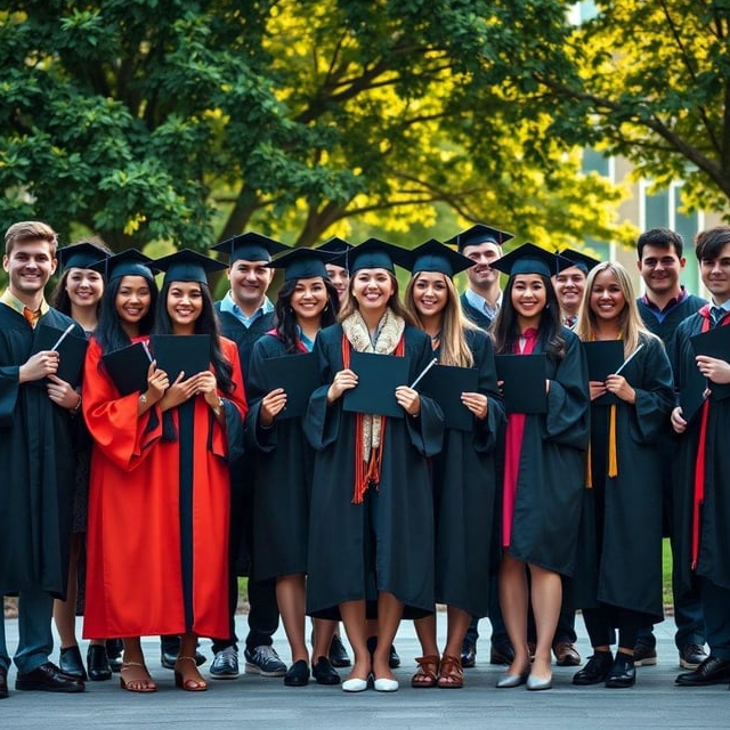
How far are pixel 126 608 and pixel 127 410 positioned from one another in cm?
99

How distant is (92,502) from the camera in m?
7.96

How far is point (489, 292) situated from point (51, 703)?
12.1 feet

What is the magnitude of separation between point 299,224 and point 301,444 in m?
14.9

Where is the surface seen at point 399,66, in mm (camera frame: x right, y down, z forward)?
(373, -3202, 16636)

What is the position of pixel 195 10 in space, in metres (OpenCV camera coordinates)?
(-1.59, -3.33, 14.59)

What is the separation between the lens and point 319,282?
838cm

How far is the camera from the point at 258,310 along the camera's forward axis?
30.5ft

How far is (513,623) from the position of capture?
26.2 ft

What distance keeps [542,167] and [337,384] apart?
9.95m

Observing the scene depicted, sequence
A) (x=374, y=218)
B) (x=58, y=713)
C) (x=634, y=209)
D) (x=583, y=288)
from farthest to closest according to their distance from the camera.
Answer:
(x=634, y=209)
(x=374, y=218)
(x=583, y=288)
(x=58, y=713)

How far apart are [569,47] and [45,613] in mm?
11147

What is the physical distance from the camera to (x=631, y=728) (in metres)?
6.52

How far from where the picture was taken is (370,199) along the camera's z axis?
62.6ft

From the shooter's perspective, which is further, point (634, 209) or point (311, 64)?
point (634, 209)

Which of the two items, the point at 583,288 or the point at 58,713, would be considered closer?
the point at 58,713

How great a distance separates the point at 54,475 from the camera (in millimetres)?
7869

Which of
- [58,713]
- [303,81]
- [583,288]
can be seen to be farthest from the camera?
[303,81]

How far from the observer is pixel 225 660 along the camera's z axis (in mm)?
8418

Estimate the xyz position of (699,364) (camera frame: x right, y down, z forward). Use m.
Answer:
(1.72, 0.00, 7.94)

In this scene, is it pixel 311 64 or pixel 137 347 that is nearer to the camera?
pixel 137 347

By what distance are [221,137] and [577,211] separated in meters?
5.73

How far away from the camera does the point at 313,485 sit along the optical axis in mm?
7990
